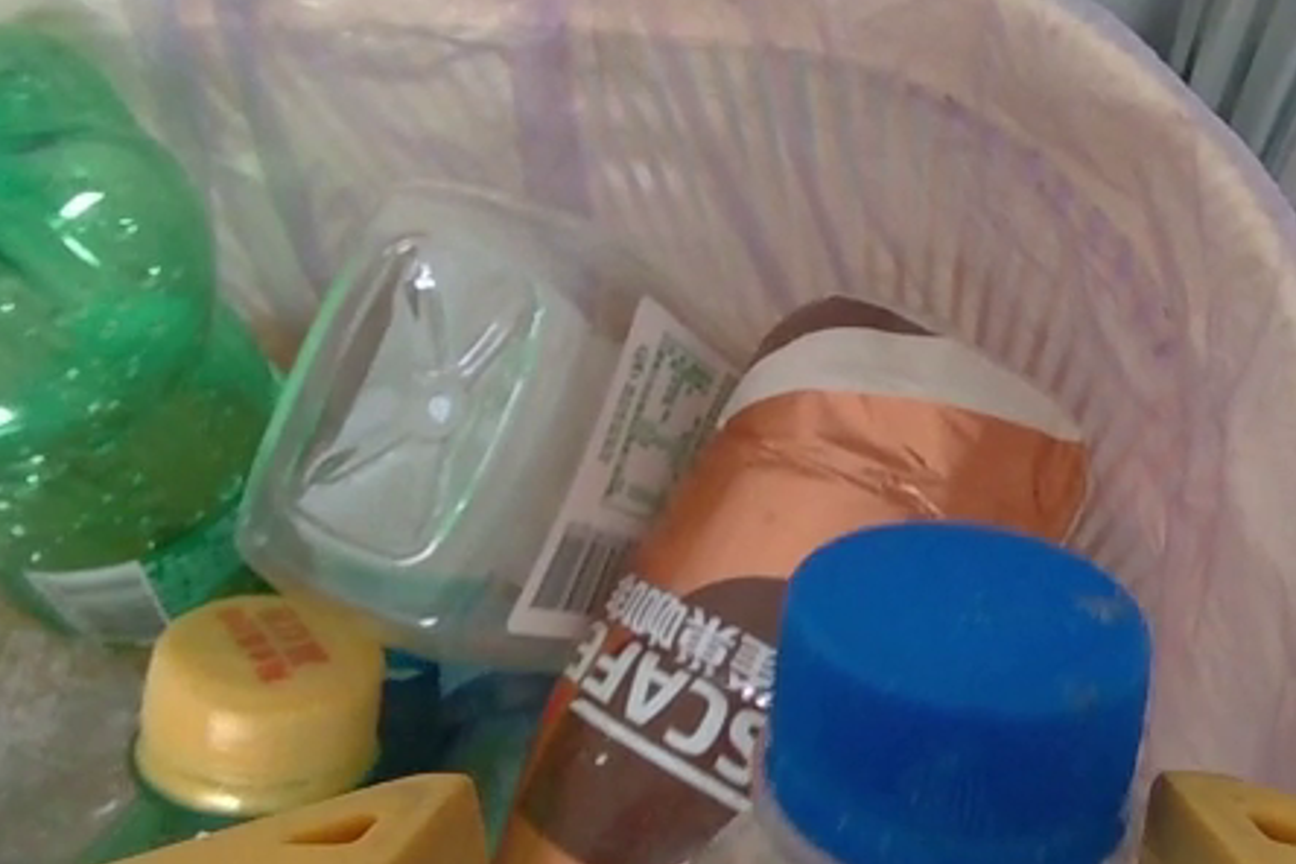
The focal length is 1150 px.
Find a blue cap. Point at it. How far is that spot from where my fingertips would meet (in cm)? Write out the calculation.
Where the fingertips would meet: pixel (813, 828), depth ≈ 9.4 cm
Blue cap: pixel (964, 666), depth ≈ 7.7 cm
Ahead = object depth − fingertip depth = 7.7 − 9.4 = -1.7 cm
Right of the fingertips ≈ 1.0 cm
Down from the fingertips ≈ -1.7 cm
Distance = √(ahead² + right² + down²) = √((-1.7)² + 1.0² + (-1.7)²) = 2.6 cm
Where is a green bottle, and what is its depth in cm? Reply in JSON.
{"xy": [74, 398], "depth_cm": 16.4}
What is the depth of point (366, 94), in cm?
17.7
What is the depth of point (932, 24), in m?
0.144
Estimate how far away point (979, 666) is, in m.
0.077
